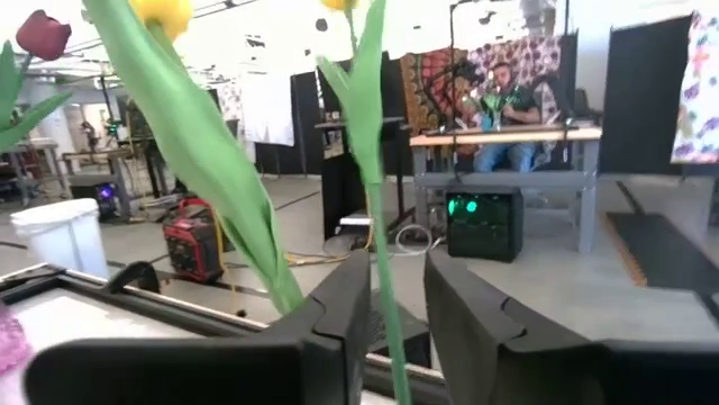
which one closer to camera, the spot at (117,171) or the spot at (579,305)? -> The spot at (579,305)
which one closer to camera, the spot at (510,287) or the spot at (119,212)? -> The spot at (510,287)
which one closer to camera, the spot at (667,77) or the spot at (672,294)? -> The spot at (672,294)
